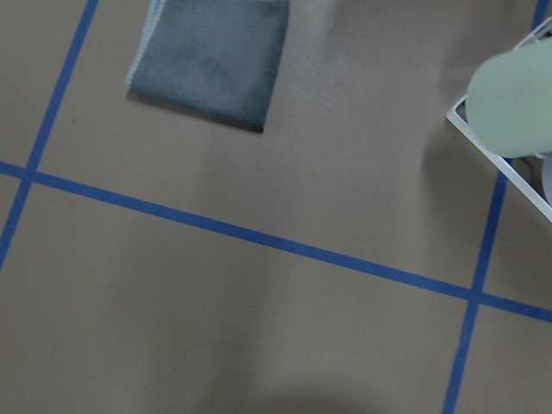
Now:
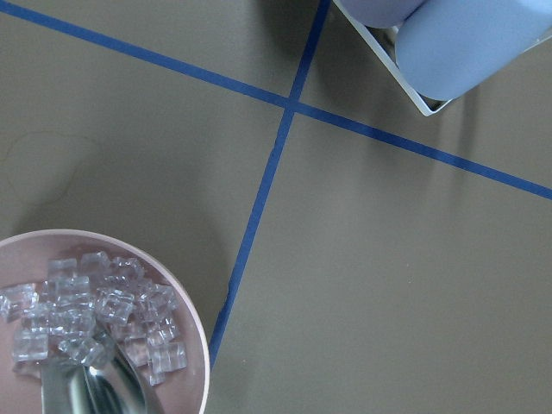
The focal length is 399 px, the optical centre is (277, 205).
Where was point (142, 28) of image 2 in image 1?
[311, 224]
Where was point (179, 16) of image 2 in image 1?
[349, 210]
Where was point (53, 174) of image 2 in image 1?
[225, 391]
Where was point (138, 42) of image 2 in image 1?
[307, 240]
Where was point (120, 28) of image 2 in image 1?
[288, 227]
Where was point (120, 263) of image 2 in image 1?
out of view
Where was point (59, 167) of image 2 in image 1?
[231, 383]
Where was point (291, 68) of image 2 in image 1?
[471, 256]
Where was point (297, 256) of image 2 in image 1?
out of view
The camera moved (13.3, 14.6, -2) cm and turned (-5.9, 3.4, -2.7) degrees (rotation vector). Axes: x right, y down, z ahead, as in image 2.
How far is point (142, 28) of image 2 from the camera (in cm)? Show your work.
Same point in image 1: (311, 224)
Lens distortion: small
Corrected for the turn = (311, 224) rotated by (5.9, -3.4, 2.7) degrees = (287, 184)
Shift in y = 184 − 28 = 156 px
Pixels from centre = 184 − 205 = -21 px
Depth = (focal length × move down − pixels from centre × move ahead) ÷ shift = (399 × 14.6 − (-21) × (-2)) ÷ 156 = (5825.4 − 42) ÷ 156 = 5783.4 ÷ 156 = 37.1 cm
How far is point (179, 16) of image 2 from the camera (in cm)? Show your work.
Same point in image 1: (349, 210)
Lens distortion: small
Corrected for the turn = (349, 210) rotated by (5.9, -3.4, 2.7) degrees = (326, 172)
Shift in y = 172 − 16 = 156 px
Pixels from centre = 172 − 205 = -33 px
Depth = (focal length × move down − pixels from centre × move ahead) ÷ shift = (399 × 14.6 − (-33) × (-2)) ÷ 156 = (5825.4 − 66) ÷ 156 = 5759.4 ÷ 156 = 36.9 cm
